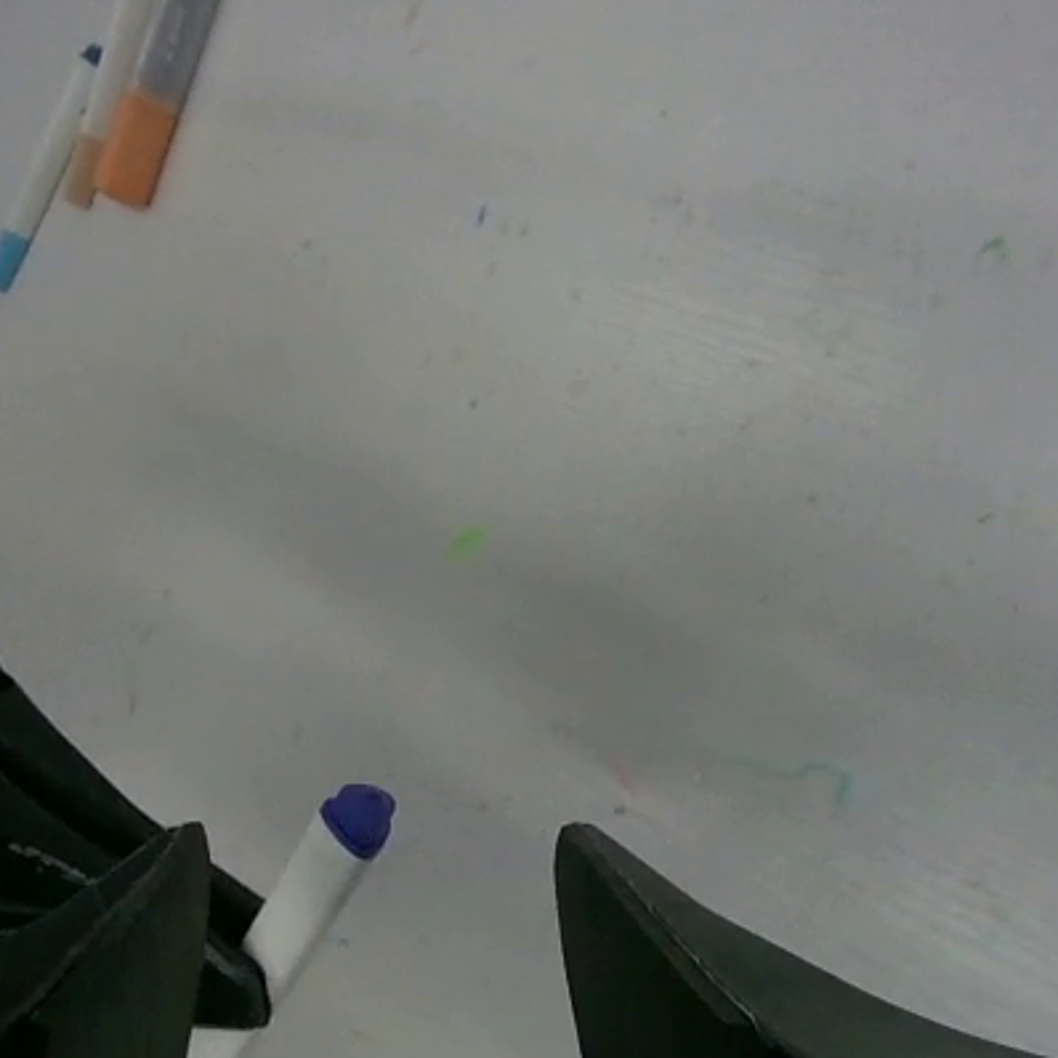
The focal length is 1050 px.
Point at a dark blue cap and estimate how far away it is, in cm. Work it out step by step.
Location: (360, 814)
Edges: (338, 791), (387, 840)
Span in pixels = √((387 − 338)² + (840 − 791)²) = 69 px
True span ≈ 1.2 cm
Distance = focal length × true span ÷ span in pixels = 1050 × 1.2 ÷ 69 = 18.3 cm
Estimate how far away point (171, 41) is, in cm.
42.9
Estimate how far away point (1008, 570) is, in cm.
26.8
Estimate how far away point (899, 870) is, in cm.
28.6
